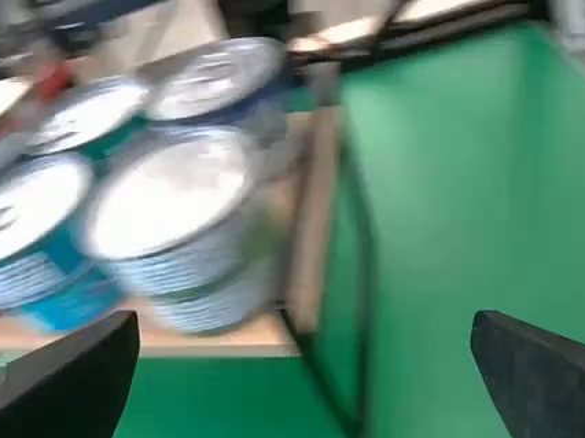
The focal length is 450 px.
TCP advance needed to reach the tin at column 14, row 256 (centimetres) = 10
lateral move to align with the can at column 228, row 88 (centimetres) = 3 left
in-hand camera vertical offset from the gripper's centerline to the can at column 228, row 88 (centimetres) = 6 up
the can at column 228, row 88 ahead of fingertips along the gripper's pointing direction (centimetres) = 17
the tin at column 14, row 256 lateral displacement relative to the gripper (centimetres) = 13 left
